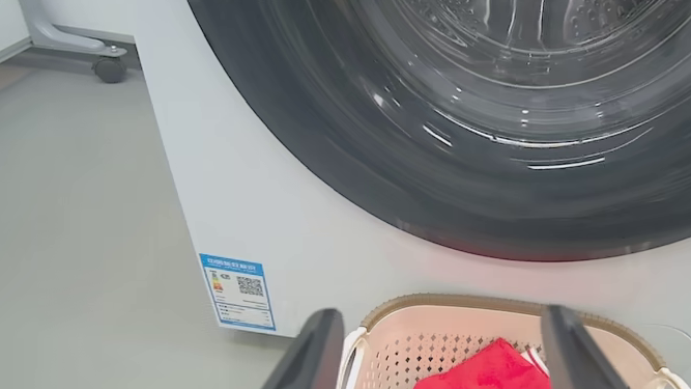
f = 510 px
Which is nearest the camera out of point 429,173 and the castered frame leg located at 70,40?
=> point 429,173
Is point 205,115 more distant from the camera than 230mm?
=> yep
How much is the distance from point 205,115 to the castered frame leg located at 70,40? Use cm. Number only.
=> 93.6
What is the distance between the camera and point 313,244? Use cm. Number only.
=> 50.6
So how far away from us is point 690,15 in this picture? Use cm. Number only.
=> 33.7
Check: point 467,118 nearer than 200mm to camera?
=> nope
